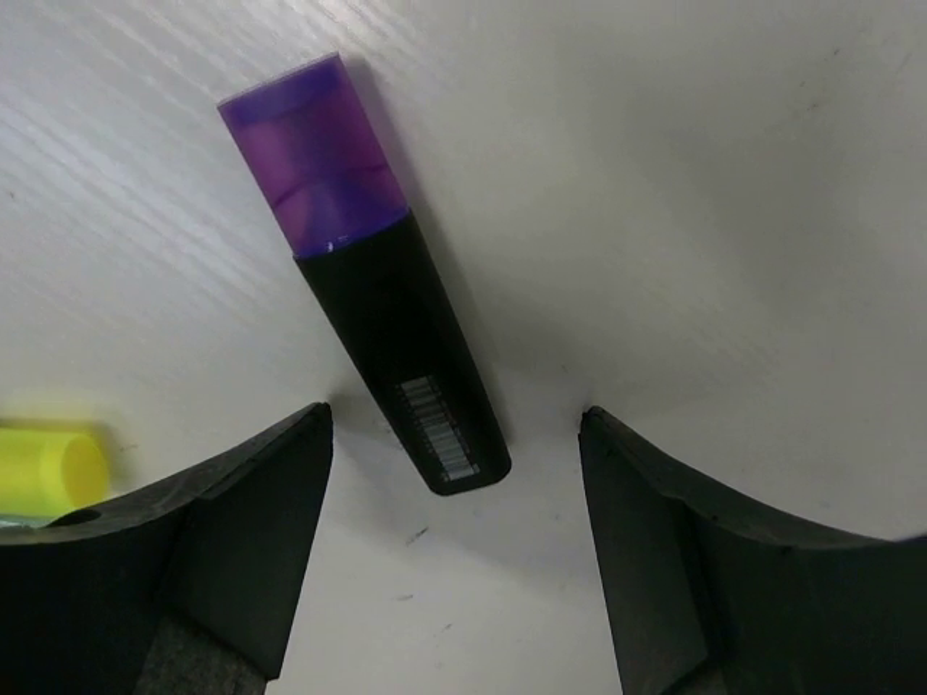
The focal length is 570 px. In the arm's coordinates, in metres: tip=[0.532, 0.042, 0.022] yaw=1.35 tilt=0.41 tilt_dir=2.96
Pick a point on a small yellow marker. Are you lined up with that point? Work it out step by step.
Small yellow marker: pixel (52, 471)
Going straight down, the gripper lands at: (453, 416)
Error right in the picture ≈ -0.103 m
Error up in the picture ≈ -0.012 m
Picture right, in the arm's axes = (cos(yaw), sin(yaw)) = (cos(1.35), sin(1.35)) = (0.219, 0.976)
Picture up, in the arm's axes = (-sin(yaw), cos(yaw)) = (-0.976, 0.219)
Move = error right × picture right + error up × picture up = -0.103 × (0.219, 0.976) + (-0.012) × (-0.976, 0.219) = (-0.011, -0.103) m
Target = tip + move = (0.532, 0.042) + (-0.011, -0.103) = (0.521, -0.061) m
Distance to move = √((-0.011)² + (-0.103)²) = 0.104 m
Lined up (within 0.02 m)? 0.104 ≥ 0.02, so no
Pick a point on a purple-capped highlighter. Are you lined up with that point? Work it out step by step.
Purple-capped highlighter: pixel (304, 136)
Going straight down, the gripper lands at: (453, 416)
Error right in the picture ≈ -0.025 m
Error up in the picture ≈ 0.070 m
Picture right, in the arm's axes = (cos(yaw), sin(yaw)) = (cos(1.35), sin(1.35)) = (0.219, 0.976)
Picture up, in the arm's axes = (-sin(yaw), cos(yaw)) = (-0.976, 0.219)
Move = error right × picture right + error up × picture up = -0.025 × (0.219, 0.976) + 0.070 × (-0.976, 0.219) = (-0.074, -0.009) m
Target = tip + move = (0.532, 0.042) + (-0.074, -0.009) = (0.458, 0.033) m
Distance to move = √((-0.074)² + (-0.009)²) = 0.075 m
Lined up (within 0.02 m)? 0.075 ≥ 0.02, so no
